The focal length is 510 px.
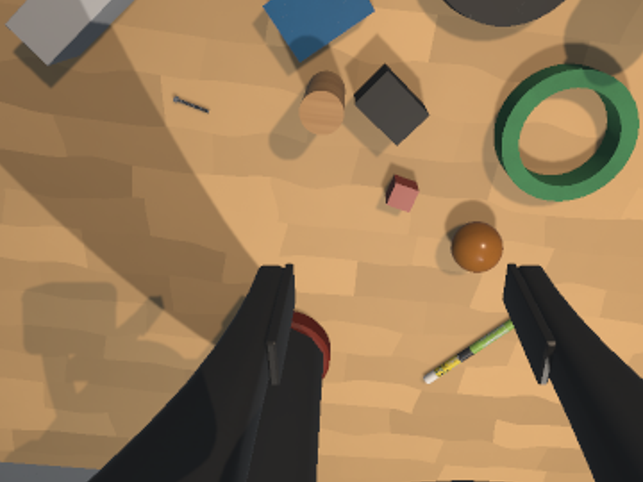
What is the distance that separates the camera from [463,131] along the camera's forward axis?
0.396 metres

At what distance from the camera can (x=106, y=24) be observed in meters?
0.365

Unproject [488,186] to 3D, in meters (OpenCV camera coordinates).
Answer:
(0.139, -0.045, 0.416)

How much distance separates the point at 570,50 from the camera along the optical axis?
0.362m

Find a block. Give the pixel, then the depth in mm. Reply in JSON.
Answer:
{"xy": [390, 104], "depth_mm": 356}

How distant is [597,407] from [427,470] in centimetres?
55.2

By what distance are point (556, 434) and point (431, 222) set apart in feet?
0.981

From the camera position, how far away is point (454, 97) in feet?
1.258

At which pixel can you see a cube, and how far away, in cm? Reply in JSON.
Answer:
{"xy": [400, 193], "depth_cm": 40.2}

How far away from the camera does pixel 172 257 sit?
18.31 inches

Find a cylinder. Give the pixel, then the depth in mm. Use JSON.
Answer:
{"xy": [324, 104], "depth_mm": 323}

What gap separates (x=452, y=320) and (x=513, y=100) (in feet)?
0.700

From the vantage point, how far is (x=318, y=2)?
1.096 feet

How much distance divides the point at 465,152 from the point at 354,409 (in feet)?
0.965

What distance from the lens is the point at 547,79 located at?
35.0 cm

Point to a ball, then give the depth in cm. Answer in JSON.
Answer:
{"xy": [477, 247], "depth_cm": 39.9}

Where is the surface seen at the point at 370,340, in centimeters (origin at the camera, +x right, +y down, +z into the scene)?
(4.8, 9.5, 49.8)

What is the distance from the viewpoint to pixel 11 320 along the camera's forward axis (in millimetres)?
507
